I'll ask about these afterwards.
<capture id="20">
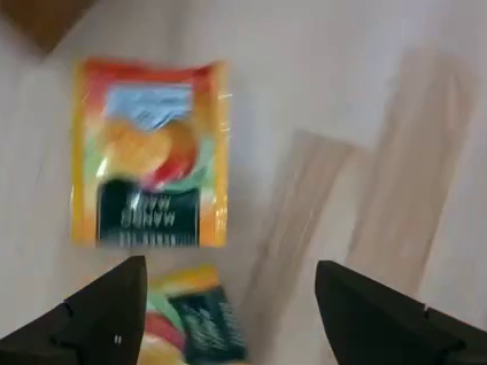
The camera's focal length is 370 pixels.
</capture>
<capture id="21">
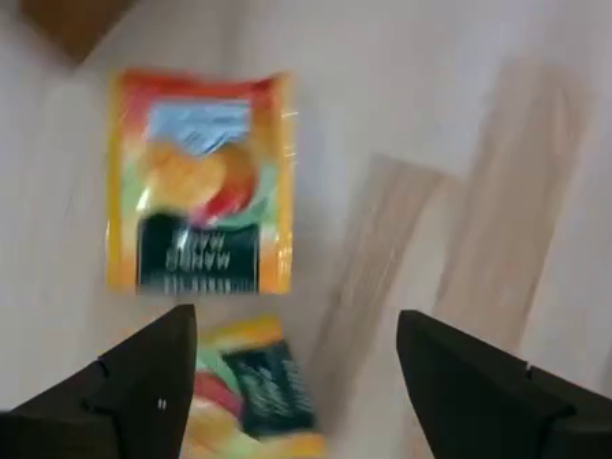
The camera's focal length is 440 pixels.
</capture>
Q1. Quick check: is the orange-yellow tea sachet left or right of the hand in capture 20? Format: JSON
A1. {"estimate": "left"}

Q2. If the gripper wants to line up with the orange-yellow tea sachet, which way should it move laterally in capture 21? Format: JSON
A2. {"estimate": "left"}

